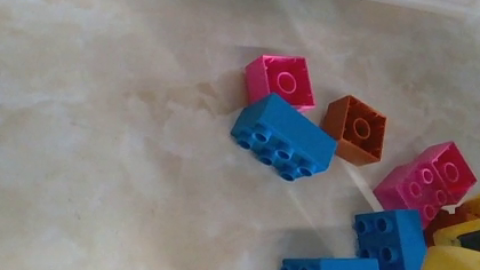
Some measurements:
If only the right half of the picture were blacked out, would the blue lego at pixel (390, 237) be mostly blacked out too?
A: yes
B: no
A
If a wiper moved rightward across the whole photo, which would it pass later, the blue lego at pixel (390, 237) or the blue brick at pixel (286, 142)?
A: the blue brick
B: the blue lego
B
With y growing downward, would a filter keeping objects whose y is greater than the y of the pink brick at pixel (284, 76) keep the blue lego at pixel (390, 237)?
A: yes
B: no
A
